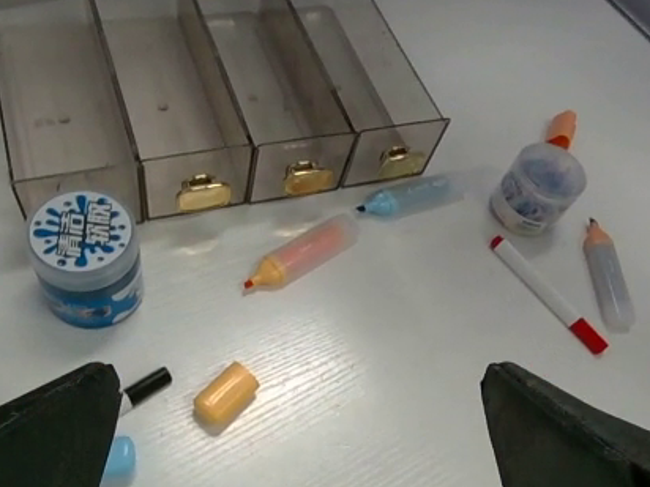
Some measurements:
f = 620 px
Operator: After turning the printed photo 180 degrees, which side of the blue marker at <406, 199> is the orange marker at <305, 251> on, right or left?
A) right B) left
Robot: A)
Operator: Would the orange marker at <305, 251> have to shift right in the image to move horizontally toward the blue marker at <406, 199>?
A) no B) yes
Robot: B)
